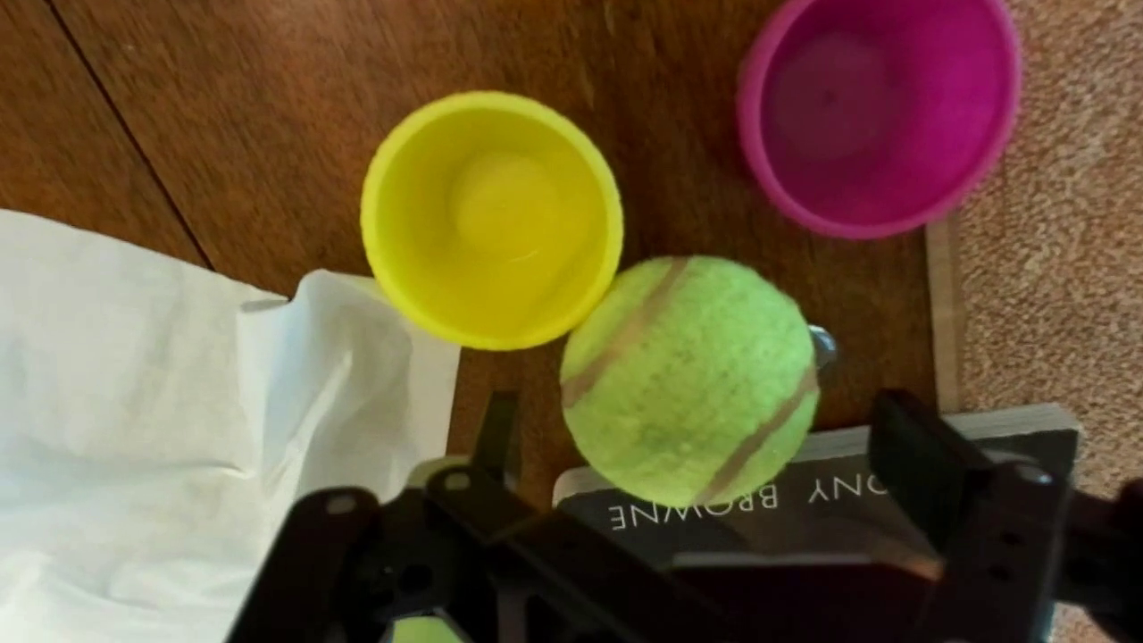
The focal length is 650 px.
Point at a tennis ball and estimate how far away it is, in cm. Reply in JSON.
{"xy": [689, 384], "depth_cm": 13.8}
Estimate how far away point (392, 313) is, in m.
0.179
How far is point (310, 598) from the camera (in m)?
0.086
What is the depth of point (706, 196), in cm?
18.1
